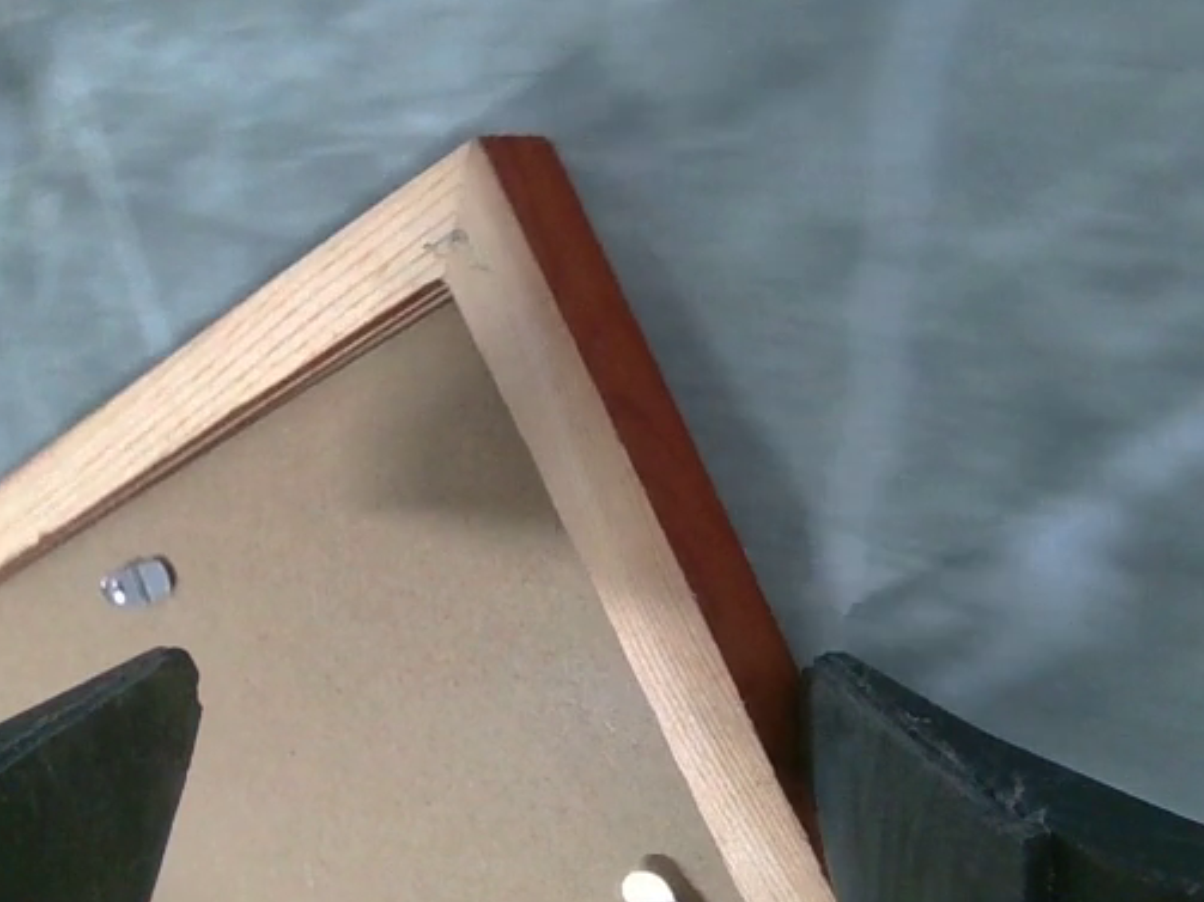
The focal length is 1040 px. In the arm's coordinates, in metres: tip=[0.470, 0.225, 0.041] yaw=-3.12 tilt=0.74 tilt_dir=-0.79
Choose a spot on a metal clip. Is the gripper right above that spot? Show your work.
Metal clip: pixel (647, 893)
Where the gripper would land: (558, 630)
Gap right in the image ≈ 0.017 m
Gap up in the image ≈ -0.042 m
Image right, in the arm's axes = (cos(yaw), sin(yaw)) = (cos(-3.12), sin(-3.12)) = (-1.000, -0.022)
Image up, in the arm's axes = (-sin(yaw), cos(yaw)) = (0.022, -1.000)
Move = gap right * image right + gap up * image up = 0.017 * (-1.000, -0.022) + (-0.042) * (0.022, -1.000) = (-0.018, 0.042) m
Goal = tip + move = (0.470, 0.225) + (-0.018, 0.042) = (0.452, 0.267) m
Distance to move = sqrt((-0.018)^2 + 0.042^2) = 0.046 m
Lined up (within 0.02 m)? 0.046 >= 0.02, so no
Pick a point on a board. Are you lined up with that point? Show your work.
Board: pixel (470, 620)
Where the gripper would land: (558, 630)
Gap right in the image ≈ -0.017 m
Gap up in the image ≈ -0.003 m
Image right, in the arm's axes = (cos(yaw), sin(yaw)) = (cos(-3.12), sin(-3.12)) = (-1.000, -0.022)
Image up, in the arm's axes = (-sin(yaw), cos(yaw)) = (0.022, -1.000)
Move = gap right * image right + gap up * image up = -0.017 * (-1.000, -0.022) + (-0.003) * (0.022, -1.000) = (0.017, 0.003) m
Goal = tip + move = (0.470, 0.225) + (0.017, 0.003) = (0.487, 0.228) m
Distance to move = sqrt(0.017^2 + 0.003^2) = 0.017 m
Lined up (within 0.02 m)? 0.017 < 0.02, so yes
